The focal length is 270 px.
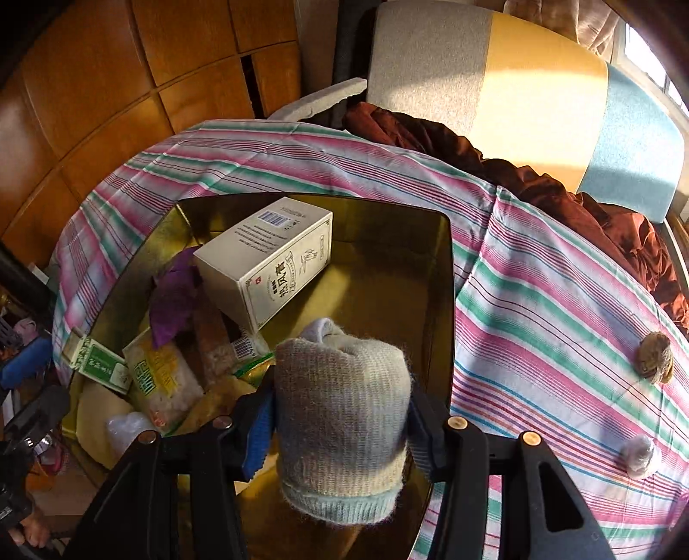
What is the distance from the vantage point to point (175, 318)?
0.182 metres

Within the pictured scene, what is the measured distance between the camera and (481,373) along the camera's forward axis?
0.572ft

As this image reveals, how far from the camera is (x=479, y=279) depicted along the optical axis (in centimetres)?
21.4

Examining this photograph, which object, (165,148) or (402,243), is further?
(165,148)

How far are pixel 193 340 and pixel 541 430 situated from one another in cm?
29.0

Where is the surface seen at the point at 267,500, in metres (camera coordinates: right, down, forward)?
(-0.049, 0.136, 0.138)

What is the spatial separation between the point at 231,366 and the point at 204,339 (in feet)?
0.117

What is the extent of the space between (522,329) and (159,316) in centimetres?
29.7

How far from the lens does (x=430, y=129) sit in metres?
0.380

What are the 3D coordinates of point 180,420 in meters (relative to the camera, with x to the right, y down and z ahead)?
(-0.110, 0.083, 0.146)

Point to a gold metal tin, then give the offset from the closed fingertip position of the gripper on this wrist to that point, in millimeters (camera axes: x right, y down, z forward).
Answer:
(443, 275), offset (71, -53, 42)

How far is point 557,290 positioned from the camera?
0.199m

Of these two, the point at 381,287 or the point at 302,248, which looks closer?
the point at 302,248

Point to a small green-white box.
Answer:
(97, 359)

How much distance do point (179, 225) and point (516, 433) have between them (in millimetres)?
372

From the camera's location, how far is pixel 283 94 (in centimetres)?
92.2

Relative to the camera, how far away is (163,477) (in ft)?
0.172

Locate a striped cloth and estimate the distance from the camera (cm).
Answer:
(538, 275), 20.7 cm

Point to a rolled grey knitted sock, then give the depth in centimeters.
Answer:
(339, 413), 7.9 centimeters

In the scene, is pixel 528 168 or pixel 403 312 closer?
pixel 403 312

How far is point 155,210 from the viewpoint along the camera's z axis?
12.92 inches

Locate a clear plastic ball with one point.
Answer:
(639, 456)
